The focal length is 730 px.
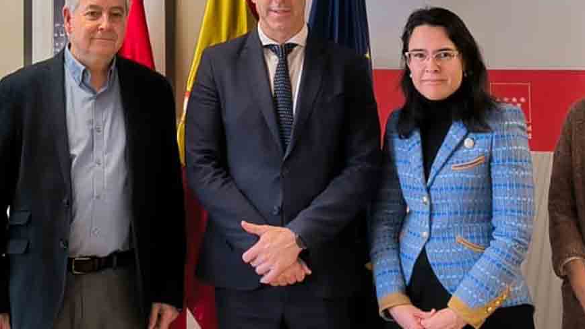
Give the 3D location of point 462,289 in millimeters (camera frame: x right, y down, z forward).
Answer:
(413, 303, 1733)

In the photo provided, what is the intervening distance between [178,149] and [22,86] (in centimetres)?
48

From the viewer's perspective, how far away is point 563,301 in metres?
2.16

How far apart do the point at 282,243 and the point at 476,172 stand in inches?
20.1

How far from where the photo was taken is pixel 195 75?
2.11 metres

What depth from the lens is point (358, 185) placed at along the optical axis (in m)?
1.86

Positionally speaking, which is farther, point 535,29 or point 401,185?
point 535,29

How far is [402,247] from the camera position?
6.16 feet

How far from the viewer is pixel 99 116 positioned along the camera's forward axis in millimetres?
2070

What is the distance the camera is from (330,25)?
8.67ft

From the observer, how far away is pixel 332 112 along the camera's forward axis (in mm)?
1931

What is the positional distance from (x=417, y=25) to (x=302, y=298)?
77 cm

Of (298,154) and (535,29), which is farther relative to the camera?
(535,29)

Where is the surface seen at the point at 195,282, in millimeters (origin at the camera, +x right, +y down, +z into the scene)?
(-320, 395, 2485)

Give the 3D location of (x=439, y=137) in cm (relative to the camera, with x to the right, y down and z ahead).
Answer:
(38, -7, 186)

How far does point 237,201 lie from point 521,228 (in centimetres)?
72

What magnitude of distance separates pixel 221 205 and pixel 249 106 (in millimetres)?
273

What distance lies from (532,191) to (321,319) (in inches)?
24.7

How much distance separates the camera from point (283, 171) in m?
1.88

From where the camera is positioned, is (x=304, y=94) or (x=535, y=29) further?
(x=535, y=29)

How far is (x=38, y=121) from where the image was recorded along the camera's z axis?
2.03 meters
